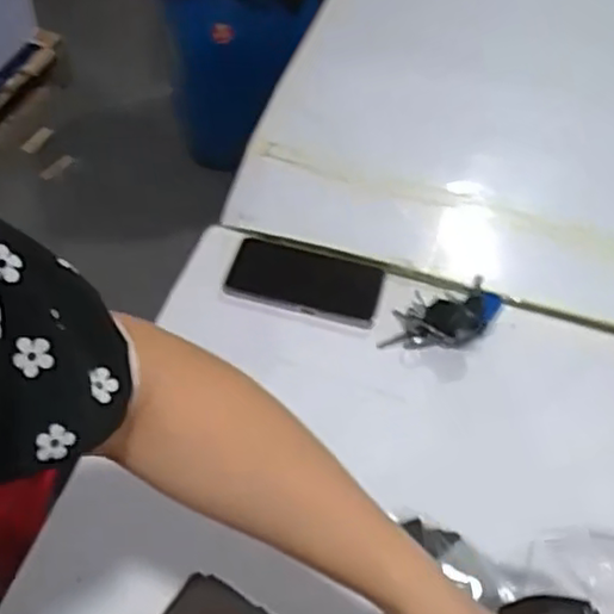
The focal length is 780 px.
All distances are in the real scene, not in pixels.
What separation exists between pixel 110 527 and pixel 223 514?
0.305 metres

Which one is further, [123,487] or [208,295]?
[208,295]

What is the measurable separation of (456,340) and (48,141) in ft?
5.390

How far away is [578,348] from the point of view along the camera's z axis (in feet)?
2.672

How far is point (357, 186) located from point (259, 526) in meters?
0.605

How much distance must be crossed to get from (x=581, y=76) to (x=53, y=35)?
148.8 cm

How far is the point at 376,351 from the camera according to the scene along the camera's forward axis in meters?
0.814

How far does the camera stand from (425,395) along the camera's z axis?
0.794m

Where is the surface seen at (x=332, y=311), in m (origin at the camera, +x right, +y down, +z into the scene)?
(0.027, 0.005, 0.830)

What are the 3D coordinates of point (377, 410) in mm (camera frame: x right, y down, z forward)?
(71, 104, 789)

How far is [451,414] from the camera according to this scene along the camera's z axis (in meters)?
0.787

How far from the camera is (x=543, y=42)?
121.0 cm

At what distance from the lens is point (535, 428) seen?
784mm

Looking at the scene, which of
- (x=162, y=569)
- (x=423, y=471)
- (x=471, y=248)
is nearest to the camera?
(x=162, y=569)

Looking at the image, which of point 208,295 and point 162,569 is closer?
point 162,569

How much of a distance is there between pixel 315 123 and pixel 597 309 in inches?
17.66

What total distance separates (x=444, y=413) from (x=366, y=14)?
0.619 m

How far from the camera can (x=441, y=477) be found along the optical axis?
76.9cm

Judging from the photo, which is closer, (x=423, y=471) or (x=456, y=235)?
(x=423, y=471)

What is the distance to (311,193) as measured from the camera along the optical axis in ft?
3.148

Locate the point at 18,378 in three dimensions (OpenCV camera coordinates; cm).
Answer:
(-11.6, 2.8, 31.3)

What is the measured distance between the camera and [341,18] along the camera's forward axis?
1.107 metres

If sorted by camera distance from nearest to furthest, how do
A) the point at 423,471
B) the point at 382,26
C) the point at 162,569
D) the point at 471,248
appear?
1. the point at 162,569
2. the point at 423,471
3. the point at 471,248
4. the point at 382,26
